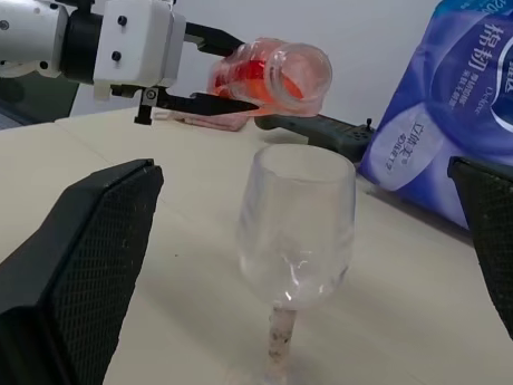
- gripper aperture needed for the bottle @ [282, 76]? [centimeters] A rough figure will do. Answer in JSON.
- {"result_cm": 5}
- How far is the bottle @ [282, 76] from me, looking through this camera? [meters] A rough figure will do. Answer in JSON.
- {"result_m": 0.27}
